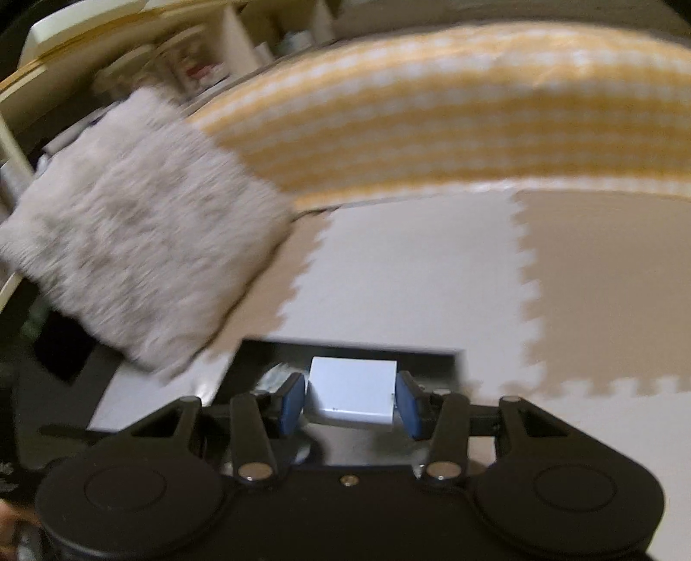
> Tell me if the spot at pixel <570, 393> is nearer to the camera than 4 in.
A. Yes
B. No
B.
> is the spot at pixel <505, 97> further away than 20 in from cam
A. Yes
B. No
B.
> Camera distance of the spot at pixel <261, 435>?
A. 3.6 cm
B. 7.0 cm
B.
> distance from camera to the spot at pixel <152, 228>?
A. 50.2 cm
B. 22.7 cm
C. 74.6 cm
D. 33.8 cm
D.
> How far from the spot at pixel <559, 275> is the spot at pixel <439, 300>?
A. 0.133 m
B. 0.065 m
A.
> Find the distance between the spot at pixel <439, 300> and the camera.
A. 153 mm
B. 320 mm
B.
